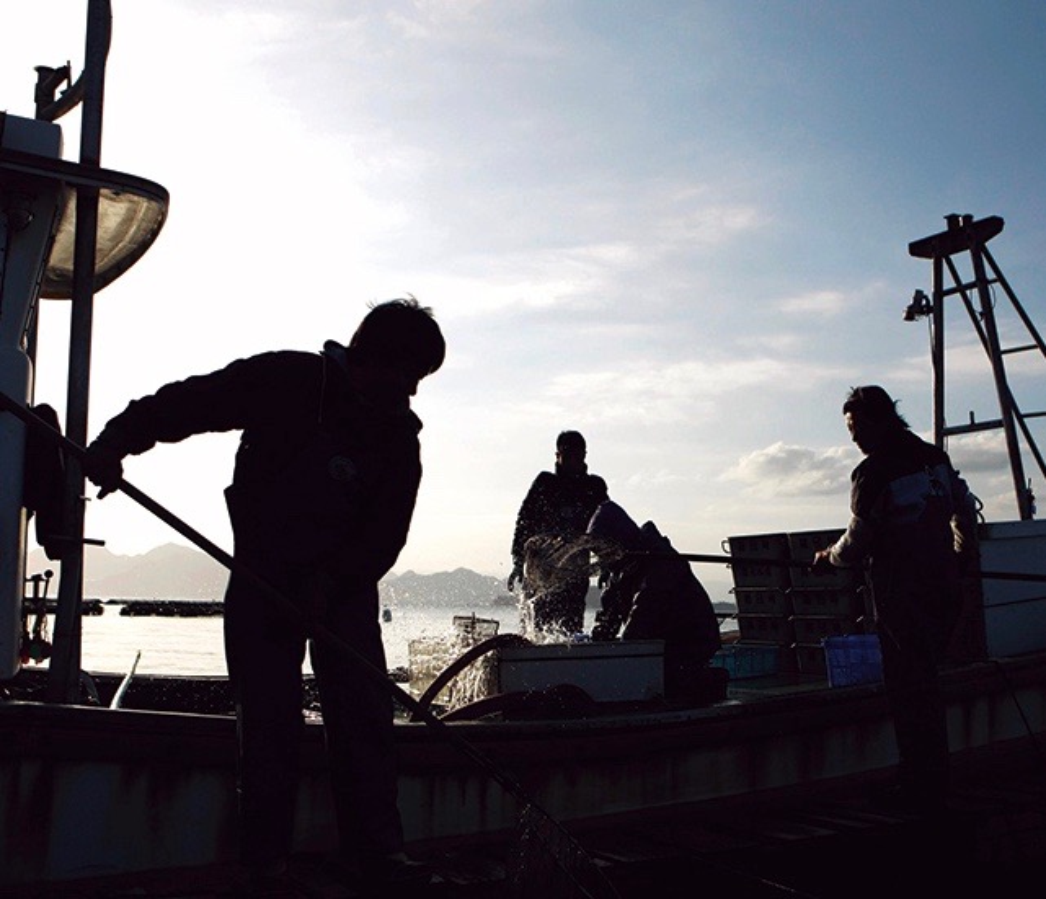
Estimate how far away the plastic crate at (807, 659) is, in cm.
828.1
